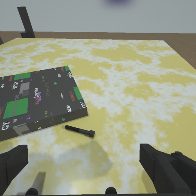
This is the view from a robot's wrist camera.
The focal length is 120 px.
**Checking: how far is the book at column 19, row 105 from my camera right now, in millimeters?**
187 millimeters.

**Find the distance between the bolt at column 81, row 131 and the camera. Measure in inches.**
6.5 inches.

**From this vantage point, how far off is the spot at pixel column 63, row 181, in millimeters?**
126 millimeters.

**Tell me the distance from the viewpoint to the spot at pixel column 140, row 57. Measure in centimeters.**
37.9 centimeters.

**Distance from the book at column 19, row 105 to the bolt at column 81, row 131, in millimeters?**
111 millimeters.

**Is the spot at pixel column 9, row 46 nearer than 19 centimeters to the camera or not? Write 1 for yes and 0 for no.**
0

